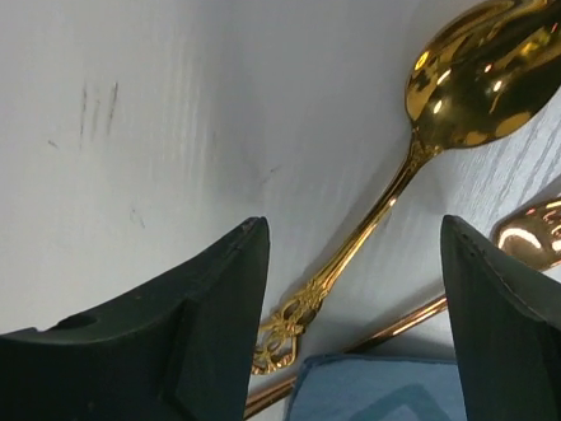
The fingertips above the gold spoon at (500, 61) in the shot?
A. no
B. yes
A. no
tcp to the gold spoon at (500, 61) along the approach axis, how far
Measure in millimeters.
17 mm
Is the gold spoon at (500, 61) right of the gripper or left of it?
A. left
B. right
B. right
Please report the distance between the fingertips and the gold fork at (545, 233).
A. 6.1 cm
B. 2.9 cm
A. 6.1 cm
